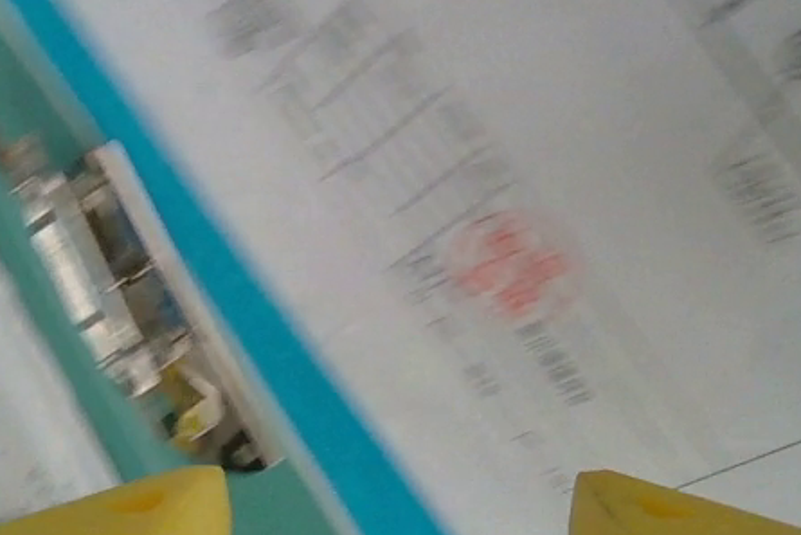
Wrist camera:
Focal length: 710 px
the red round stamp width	2.6 cm.
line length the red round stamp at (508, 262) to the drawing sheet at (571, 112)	3.3 cm.
